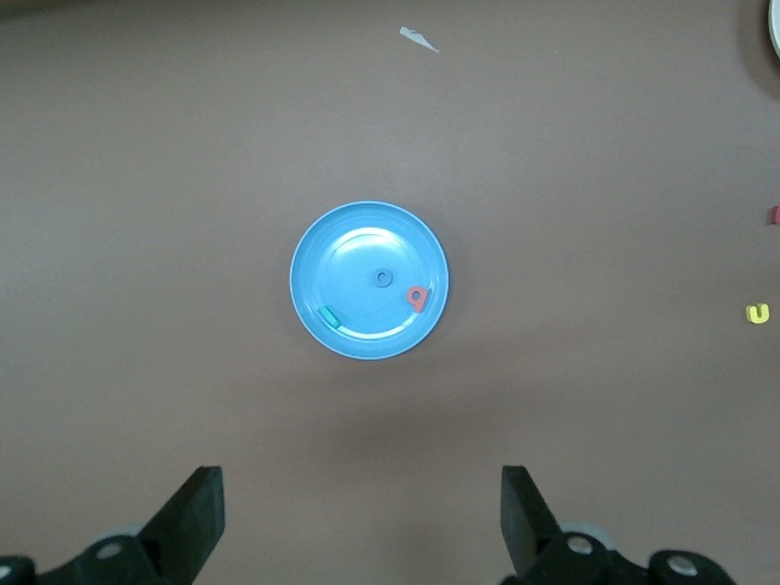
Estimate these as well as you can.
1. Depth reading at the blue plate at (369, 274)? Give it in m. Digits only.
0.603
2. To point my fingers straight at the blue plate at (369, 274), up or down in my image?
up
